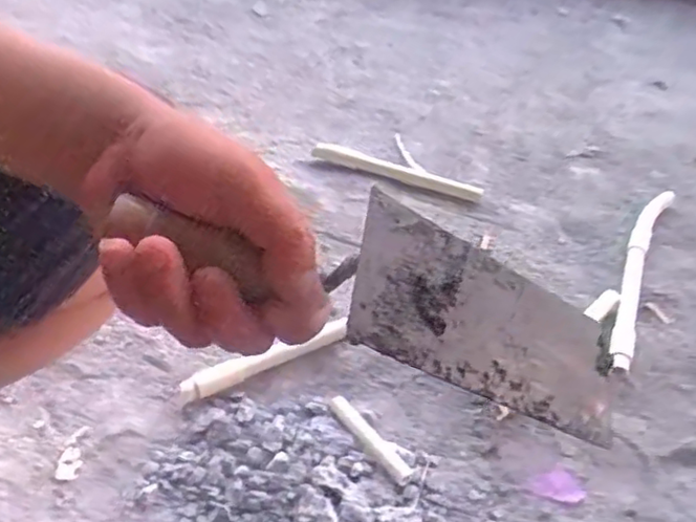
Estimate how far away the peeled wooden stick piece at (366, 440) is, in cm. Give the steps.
Endpoints: (330, 399), (409, 480)
Real span ≈ 10.9 cm
Span in pixels = √((409 - 330)² + (480 - 399)²) = 113 px
Focal length ≈ 680 px
Depth = focal length · real span / span in pixels = 680 · 10.9 / 113 = 65.6 cm
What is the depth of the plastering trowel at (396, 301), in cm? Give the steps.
Endpoints: (114, 201), (606, 411)
Real span ≈ 23.8 cm
Span in pixels = √((606 - 114)² + (411 - 201)²) = 535 px
Depth = focal length · real span / span in pixels = 680 · 23.8 / 535 = 30.3 cm
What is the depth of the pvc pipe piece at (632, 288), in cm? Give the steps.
Endpoints: (659, 194), (613, 368)
Real span ≈ 22.4 cm
Span in pixels = √((659 - 613)² + (368 - 194)²) = 180 px
Depth = focal length · real span / span in pixels = 680 · 22.4 / 180 = 84.6 cm
